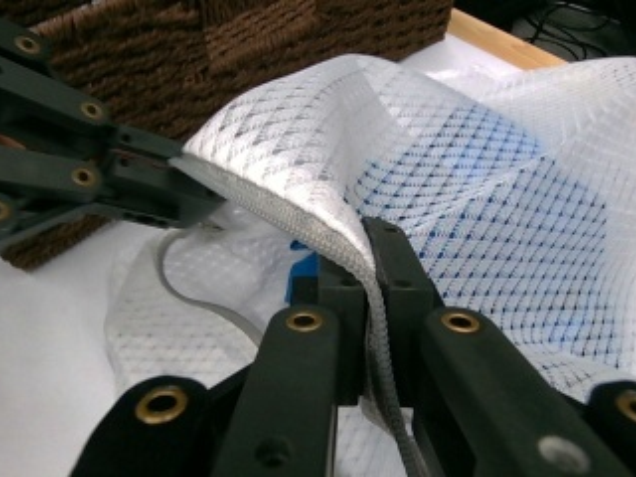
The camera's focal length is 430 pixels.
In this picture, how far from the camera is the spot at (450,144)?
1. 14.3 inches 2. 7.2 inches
2
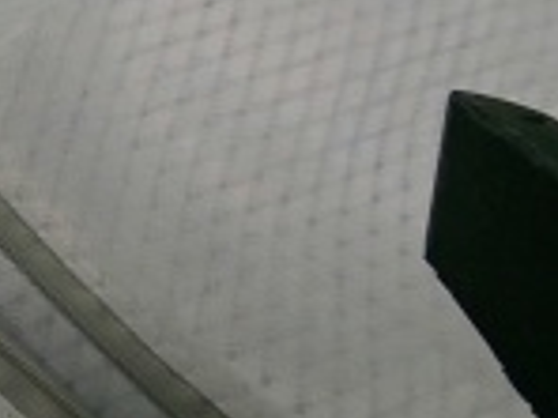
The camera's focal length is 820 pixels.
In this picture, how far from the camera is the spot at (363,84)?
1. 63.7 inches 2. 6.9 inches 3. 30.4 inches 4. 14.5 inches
2
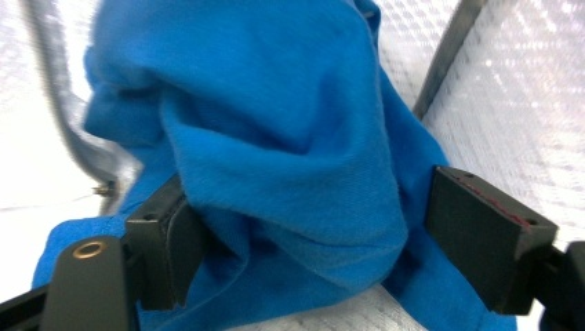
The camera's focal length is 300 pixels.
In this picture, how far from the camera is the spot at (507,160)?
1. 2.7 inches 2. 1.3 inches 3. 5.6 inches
3
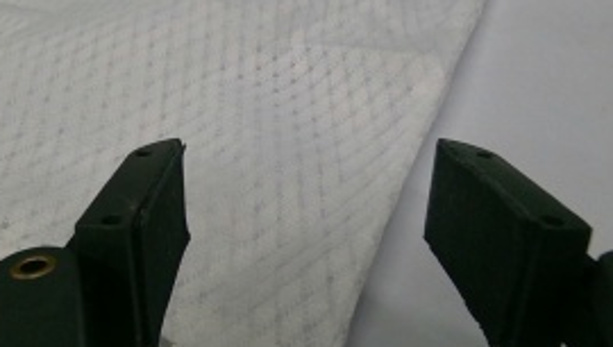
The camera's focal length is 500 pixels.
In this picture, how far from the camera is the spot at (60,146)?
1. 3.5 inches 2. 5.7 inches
2
